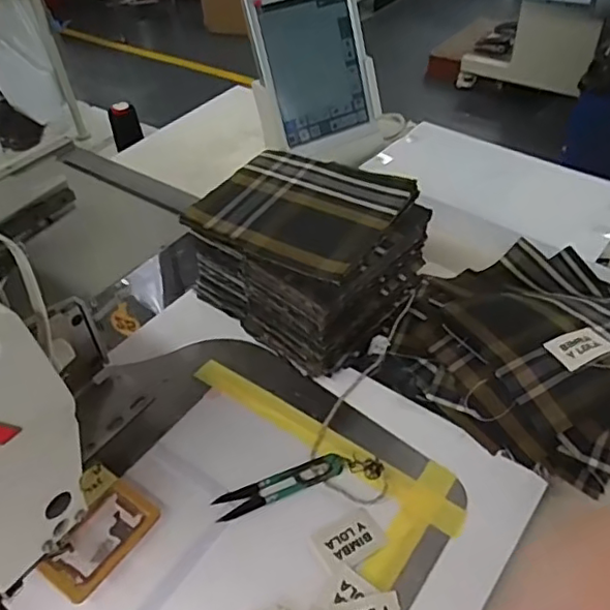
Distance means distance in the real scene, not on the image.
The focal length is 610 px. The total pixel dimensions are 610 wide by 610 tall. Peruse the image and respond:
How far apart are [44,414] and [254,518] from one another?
207 millimetres

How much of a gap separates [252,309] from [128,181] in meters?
0.37

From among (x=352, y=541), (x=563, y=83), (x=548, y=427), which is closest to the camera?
(x=352, y=541)

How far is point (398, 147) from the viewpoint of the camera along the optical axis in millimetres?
856

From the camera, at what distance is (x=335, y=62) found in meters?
0.77

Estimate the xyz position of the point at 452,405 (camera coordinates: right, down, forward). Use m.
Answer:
(0.127, 0.087, 0.526)

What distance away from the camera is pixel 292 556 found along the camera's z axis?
0.44 metres

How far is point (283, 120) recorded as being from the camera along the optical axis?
0.76 m

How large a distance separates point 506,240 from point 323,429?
0.32 meters

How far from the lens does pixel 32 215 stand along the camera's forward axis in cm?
69.0

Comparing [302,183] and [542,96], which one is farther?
[542,96]

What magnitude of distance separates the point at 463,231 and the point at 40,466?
52.1 cm

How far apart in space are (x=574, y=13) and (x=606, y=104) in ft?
1.64

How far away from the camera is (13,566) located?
0.36 metres

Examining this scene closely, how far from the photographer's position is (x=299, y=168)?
59.3 cm

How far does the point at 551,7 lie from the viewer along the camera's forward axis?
2.29 metres

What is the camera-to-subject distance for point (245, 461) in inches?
19.74

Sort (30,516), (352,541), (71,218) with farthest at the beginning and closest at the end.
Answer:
(71,218)
(352,541)
(30,516)

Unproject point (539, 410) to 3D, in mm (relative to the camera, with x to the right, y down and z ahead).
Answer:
(192, 87, 498)

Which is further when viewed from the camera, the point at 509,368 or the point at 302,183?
the point at 302,183

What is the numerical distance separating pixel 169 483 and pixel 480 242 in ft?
1.40

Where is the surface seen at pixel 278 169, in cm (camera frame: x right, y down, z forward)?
(-2.6, -13.3, 59.5)

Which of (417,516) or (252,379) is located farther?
(252,379)
